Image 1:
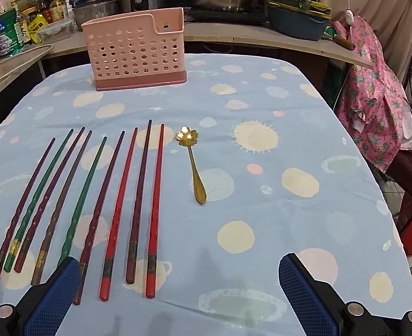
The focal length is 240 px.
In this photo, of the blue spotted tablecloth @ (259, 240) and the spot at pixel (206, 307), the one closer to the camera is the spot at pixel (206, 307).
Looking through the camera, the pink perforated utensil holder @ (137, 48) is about 16 inches away.
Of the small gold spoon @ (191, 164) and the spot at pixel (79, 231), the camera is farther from the small gold spoon @ (191, 164).
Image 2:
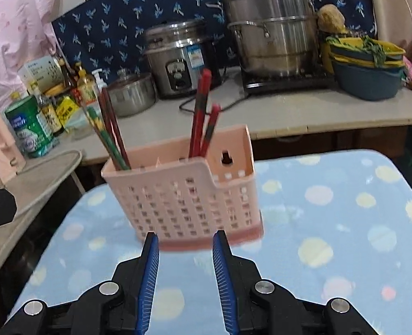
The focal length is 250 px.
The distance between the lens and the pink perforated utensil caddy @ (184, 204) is 12 inches.
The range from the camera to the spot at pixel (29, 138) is 28 inches.
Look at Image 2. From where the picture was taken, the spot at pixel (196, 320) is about 10 inches away.
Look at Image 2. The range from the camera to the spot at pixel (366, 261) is 10 inches.
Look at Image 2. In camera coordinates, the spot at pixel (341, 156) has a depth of 18 inches.
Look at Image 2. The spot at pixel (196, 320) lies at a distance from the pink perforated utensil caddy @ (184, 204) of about 6 inches.
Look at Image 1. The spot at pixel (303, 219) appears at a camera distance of 9 inches.
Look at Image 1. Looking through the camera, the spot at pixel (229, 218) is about 10 inches away.
